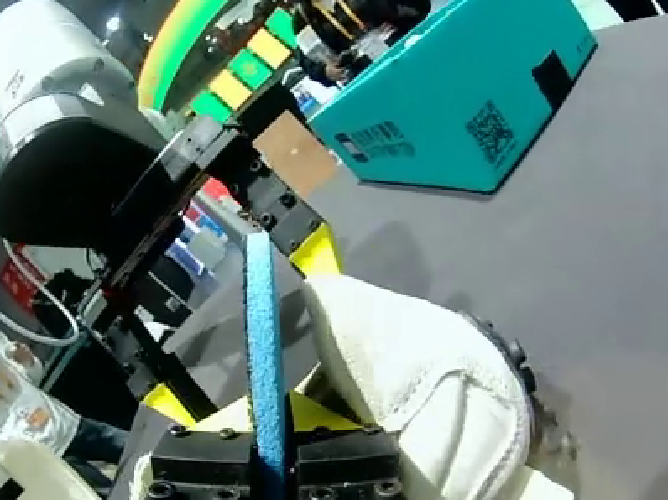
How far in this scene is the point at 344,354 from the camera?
9.8cm

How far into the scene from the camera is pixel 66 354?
1.695 metres

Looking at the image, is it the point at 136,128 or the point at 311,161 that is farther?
the point at 311,161

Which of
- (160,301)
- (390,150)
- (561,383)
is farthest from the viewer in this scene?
(160,301)

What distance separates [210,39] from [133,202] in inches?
273.73

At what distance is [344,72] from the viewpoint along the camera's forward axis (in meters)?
1.351

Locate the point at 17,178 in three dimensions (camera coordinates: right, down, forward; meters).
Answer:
(-0.114, -0.029, 0.090)

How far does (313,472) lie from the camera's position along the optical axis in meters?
0.064

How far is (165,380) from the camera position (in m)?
0.149

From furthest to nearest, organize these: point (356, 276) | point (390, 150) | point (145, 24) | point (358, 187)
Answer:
point (145, 24) > point (358, 187) > point (390, 150) > point (356, 276)

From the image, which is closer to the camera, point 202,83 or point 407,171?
point 407,171

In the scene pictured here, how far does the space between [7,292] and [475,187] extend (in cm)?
571.0

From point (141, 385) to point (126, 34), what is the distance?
23.021 feet

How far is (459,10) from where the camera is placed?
243mm

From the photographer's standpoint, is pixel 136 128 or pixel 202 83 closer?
pixel 136 128

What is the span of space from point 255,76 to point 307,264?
6.849 metres

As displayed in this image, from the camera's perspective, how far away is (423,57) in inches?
9.64

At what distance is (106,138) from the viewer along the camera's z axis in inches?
4.62

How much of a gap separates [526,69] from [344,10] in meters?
1.228

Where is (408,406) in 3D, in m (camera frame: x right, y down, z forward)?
(0.022, 0.042, 0.089)

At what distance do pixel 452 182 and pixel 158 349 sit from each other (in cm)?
29.7

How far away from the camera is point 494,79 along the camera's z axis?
26.4 centimetres

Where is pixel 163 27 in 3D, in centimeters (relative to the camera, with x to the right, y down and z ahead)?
(-288.6, -413.6, 501.1)
